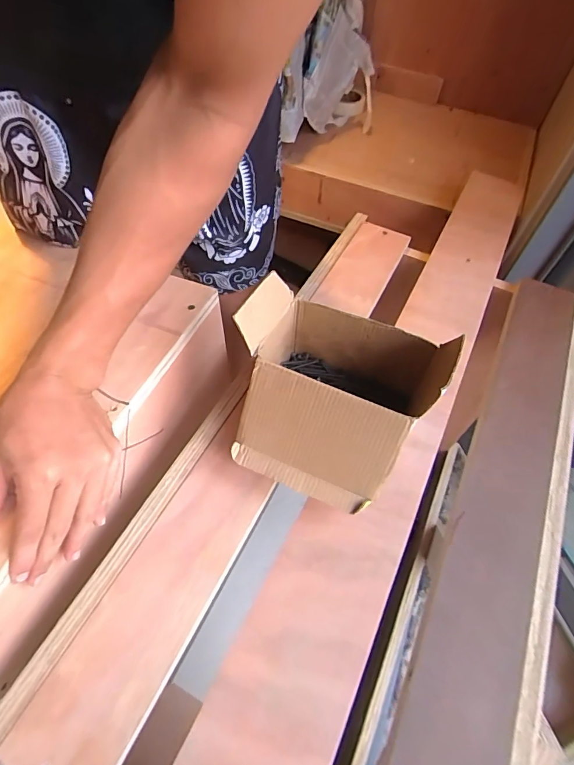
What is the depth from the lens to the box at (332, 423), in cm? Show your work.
Opposite edges: (233, 317), (447, 388)
Actual span across the line of sight ~ 21.5 cm
Apparent span = sqrt((447 - 233)**2 + (388 - 317)**2) = 225 px
Focal length ~ 410 px
Depth = focal length * actual span / apparent span = 410 * 21.5 / 225 = 39.2 cm
